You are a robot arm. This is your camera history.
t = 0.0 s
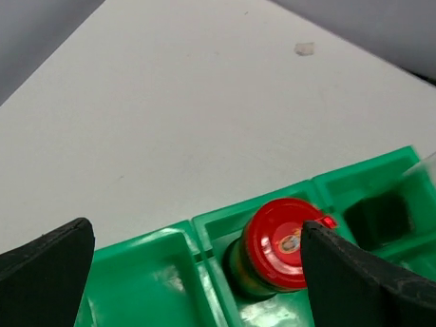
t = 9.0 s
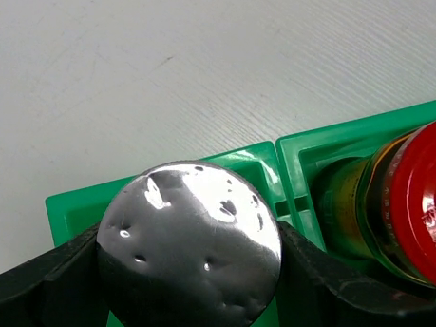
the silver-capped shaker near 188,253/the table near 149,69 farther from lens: table
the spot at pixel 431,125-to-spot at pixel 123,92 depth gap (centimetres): 14.2
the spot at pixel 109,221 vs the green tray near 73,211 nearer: spot at pixel 109,221
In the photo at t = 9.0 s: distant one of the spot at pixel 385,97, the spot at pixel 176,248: spot at pixel 385,97
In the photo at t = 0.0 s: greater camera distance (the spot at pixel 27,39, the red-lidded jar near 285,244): spot at pixel 27,39
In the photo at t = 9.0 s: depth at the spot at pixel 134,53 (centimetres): 27.9
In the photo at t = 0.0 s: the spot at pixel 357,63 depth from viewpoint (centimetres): 52.8
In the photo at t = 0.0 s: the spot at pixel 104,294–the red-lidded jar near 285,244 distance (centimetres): 19.7
